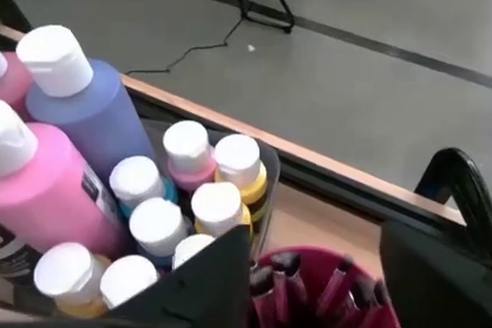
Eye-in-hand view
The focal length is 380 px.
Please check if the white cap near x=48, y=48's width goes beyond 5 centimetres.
No.

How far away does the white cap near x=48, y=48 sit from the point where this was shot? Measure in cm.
18.2 centimetres.

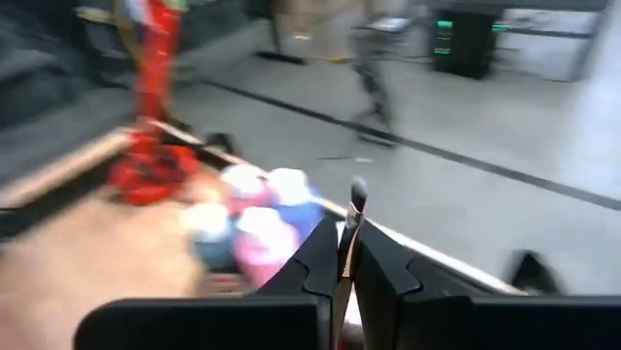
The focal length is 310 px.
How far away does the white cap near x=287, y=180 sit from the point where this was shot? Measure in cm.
28.9 centimetres.

